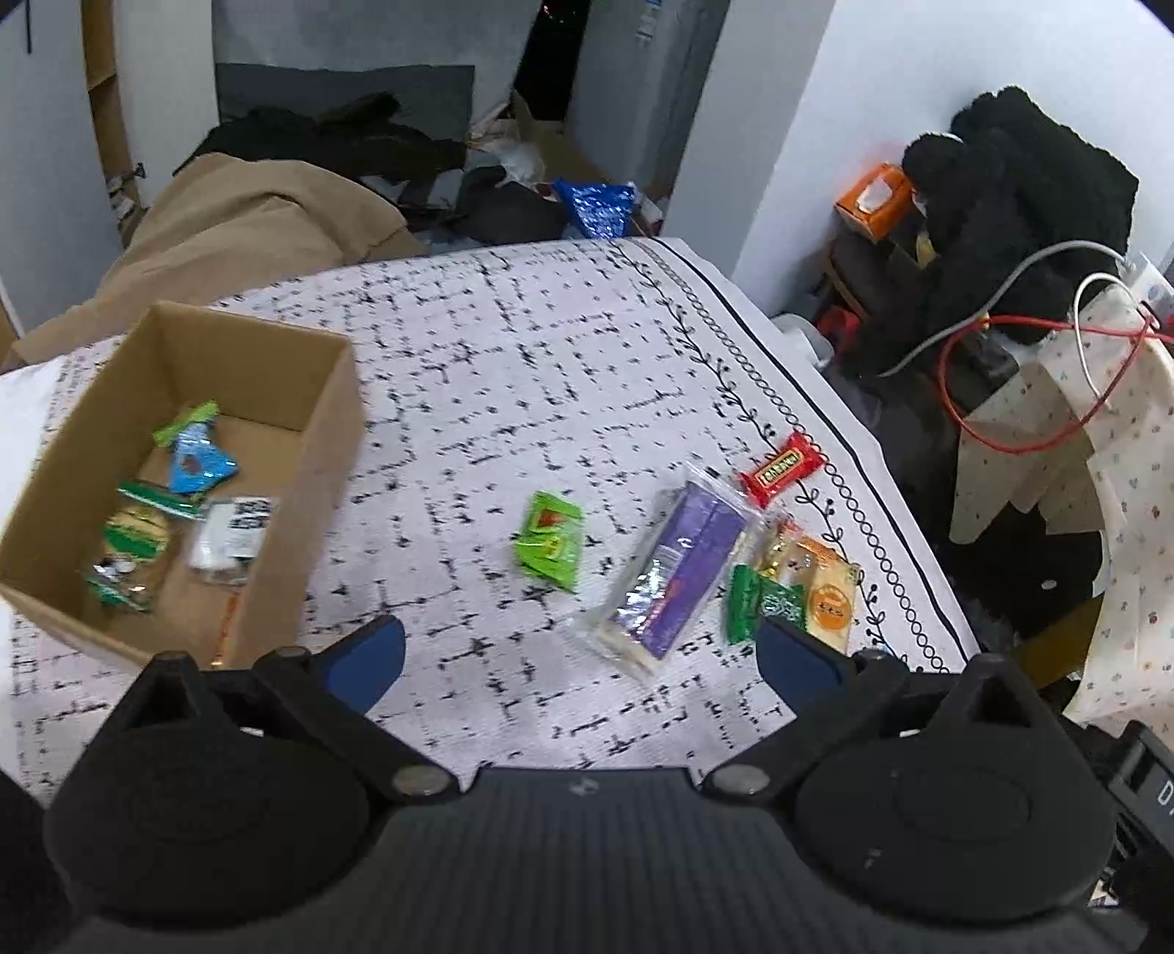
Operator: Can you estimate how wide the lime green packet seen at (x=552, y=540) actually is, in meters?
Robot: 0.039
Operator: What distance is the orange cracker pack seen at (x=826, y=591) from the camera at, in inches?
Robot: 12.4
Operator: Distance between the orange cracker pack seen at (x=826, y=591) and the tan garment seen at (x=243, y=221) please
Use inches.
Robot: 31.5
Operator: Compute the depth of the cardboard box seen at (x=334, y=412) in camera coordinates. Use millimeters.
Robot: 273
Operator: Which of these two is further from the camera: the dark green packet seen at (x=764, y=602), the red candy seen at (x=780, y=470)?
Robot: red candy
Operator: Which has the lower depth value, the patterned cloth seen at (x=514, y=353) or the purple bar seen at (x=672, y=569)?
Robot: purple bar
